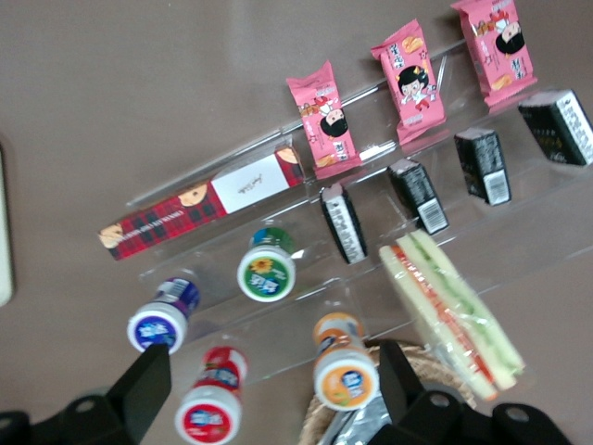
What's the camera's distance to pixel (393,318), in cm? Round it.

54

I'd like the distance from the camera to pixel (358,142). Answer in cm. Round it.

47

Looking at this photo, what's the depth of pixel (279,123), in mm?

471

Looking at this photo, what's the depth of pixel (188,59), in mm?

450

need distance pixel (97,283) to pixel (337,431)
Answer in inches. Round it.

17

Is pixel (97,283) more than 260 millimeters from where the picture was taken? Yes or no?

Yes.

